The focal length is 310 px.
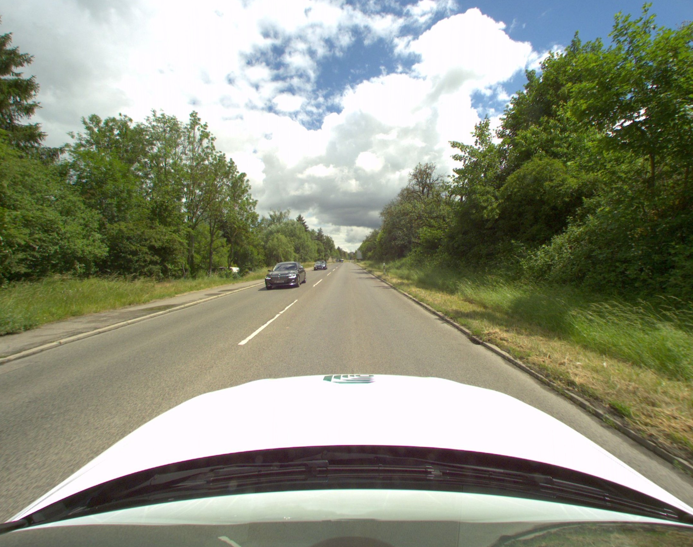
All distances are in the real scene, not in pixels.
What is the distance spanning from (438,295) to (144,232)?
57.2 feet

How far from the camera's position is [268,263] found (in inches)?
2166

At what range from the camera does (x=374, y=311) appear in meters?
9.04

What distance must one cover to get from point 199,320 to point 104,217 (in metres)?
13.6

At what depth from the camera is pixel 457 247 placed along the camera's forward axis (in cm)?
1922

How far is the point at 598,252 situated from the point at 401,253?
40747 mm

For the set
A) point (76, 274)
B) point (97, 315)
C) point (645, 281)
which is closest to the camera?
point (645, 281)

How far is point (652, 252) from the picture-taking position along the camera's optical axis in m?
7.57

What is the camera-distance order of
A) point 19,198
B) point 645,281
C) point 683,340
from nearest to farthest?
point 683,340 → point 645,281 → point 19,198

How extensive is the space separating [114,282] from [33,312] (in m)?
7.22

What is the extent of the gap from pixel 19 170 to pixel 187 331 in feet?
33.6

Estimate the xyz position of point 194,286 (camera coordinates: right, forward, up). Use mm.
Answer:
(-9183, 18697, -728)

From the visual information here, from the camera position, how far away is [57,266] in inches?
558

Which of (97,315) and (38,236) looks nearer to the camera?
(97,315)

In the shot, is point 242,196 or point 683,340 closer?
point 683,340

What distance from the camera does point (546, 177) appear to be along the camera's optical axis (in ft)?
38.2

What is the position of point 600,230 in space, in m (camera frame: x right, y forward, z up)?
(7.46, 9.12, 1.27)

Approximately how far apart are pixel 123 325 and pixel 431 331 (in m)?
8.17

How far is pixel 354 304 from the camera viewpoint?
1053cm

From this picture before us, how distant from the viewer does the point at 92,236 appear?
15809 mm

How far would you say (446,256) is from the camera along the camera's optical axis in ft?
70.0

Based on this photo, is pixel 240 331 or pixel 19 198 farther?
pixel 19 198

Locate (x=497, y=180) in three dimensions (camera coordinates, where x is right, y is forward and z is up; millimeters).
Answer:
(7345, 14914, 4461)
